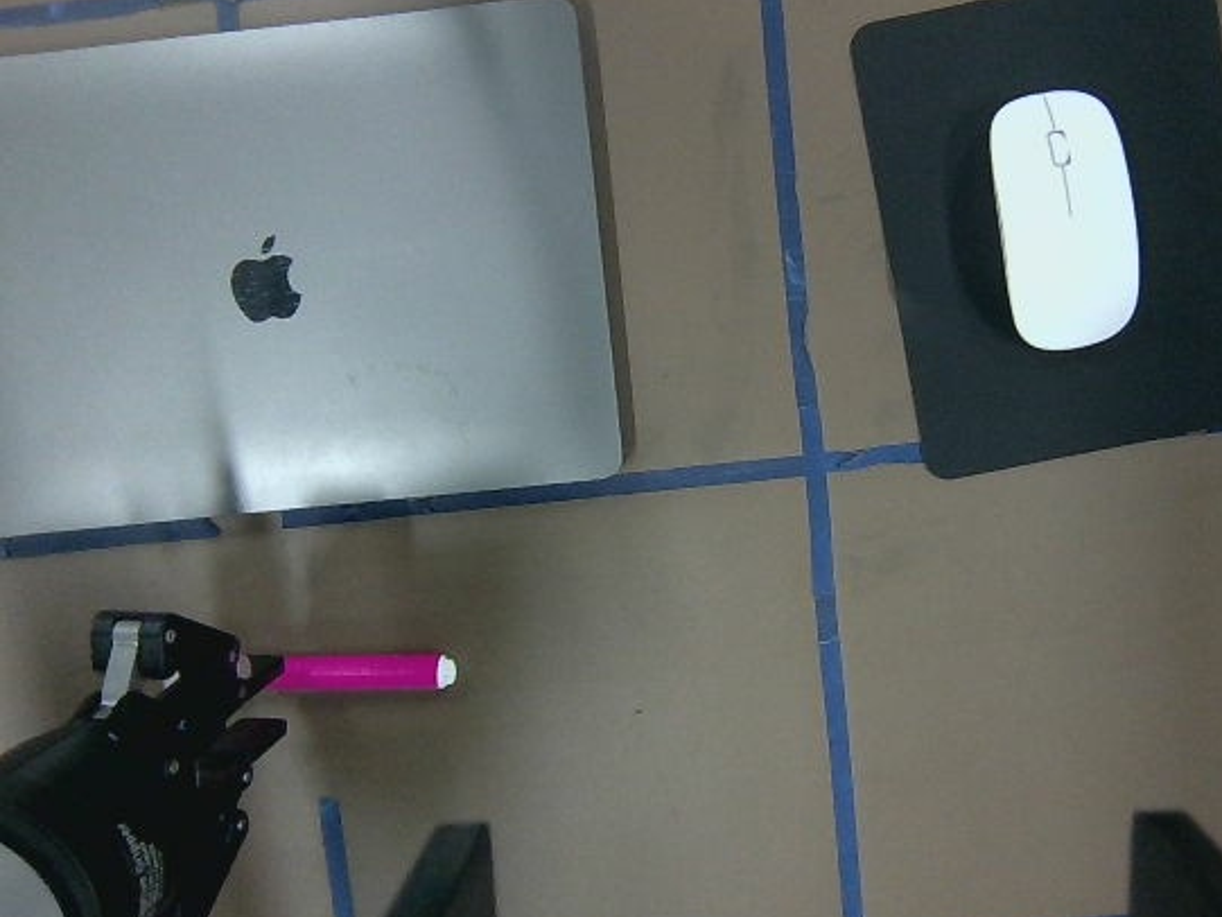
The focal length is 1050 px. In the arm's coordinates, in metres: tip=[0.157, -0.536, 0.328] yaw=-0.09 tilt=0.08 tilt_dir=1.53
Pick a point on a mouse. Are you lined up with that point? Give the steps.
Mouse: at (1055, 147)
Spot straight below the gripper: (759, 563)
Offset right in the picture: about 0.131 m
Offset up in the picture: about 0.184 m
Picture right, in the arm's axes = (cos(yaw), sin(yaw)) = (cos(-0.09), sin(-0.09)) = (0.996, -0.090)
Picture up, in the arm's axes = (-sin(yaw), cos(yaw)) = (0.090, 0.996)
Move = offset right * picture right + offset up * picture up = 0.131 * (0.996, -0.090) + 0.184 * (0.090, 0.996) = (0.147, 0.171) m
Goal = tip + move = (0.157, -0.536) + (0.147, 0.171) = (0.304, -0.365) m
Distance to move = sqrt(0.147^2 + 0.171^2) = 0.225 m
Lined up (within 0.02 m)? 0.225 >= 0.02, so no
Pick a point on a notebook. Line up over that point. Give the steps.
Notebook: at (303, 249)
Spot straight below the gripper: (759, 563)
Offset right in the picture: about -0.205 m
Offset up in the picture: about 0.149 m
Picture right, in the arm's axes = (cos(yaw), sin(yaw)) = (cos(-0.09), sin(-0.09)) = (0.996, -0.090)
Picture up, in the arm's axes = (-sin(yaw), cos(yaw)) = (0.090, 0.996)
Move = offset right * picture right + offset up * picture up = -0.205 * (0.996, -0.090) + 0.149 * (0.090, 0.996) = (-0.191, 0.167) m
Goal = tip + move = (0.157, -0.536) + (-0.191, 0.167) = (-0.034, -0.369) m
Distance to move = sqrt((-0.191)^2 + 0.167^2) = 0.254 m
Lined up to begin with (within 0.02 m)? 0.254 >= 0.02, so no
